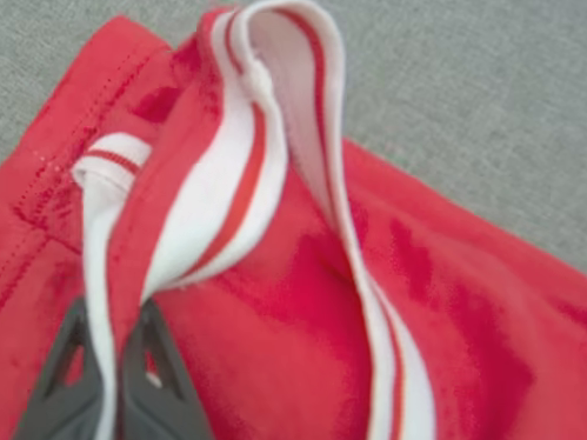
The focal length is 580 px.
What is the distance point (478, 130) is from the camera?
202 millimetres

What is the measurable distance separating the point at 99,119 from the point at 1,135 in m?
0.034

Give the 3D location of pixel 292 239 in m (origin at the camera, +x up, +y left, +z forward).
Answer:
(-0.004, 0.001, 0.132)

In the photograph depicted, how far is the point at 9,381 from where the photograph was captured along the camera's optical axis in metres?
0.135

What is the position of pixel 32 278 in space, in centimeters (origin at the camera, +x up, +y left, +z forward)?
(-1.5, 6.9, 14.5)

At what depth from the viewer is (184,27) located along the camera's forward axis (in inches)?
7.65

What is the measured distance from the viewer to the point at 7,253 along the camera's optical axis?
0.146 meters

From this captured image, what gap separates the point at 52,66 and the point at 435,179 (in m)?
0.123

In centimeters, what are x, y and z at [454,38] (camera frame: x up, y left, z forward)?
(5.8, -4.9, 21.6)

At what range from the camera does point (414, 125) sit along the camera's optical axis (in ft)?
0.647

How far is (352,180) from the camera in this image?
0.174 meters

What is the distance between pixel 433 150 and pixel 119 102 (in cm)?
9.5

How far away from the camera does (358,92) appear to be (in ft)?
0.649

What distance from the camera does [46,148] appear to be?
0.514 ft

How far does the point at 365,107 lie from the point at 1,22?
122 mm

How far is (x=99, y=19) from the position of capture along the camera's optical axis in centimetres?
19.0
